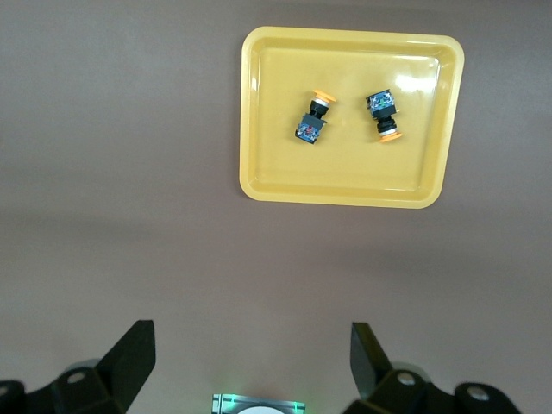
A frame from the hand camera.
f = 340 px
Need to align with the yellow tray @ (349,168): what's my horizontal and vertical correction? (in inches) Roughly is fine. right by 5 inches and up by 3 inches
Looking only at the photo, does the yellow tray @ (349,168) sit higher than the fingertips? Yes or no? yes
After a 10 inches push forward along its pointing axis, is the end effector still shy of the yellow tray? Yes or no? yes
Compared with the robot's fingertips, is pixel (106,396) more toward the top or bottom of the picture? bottom
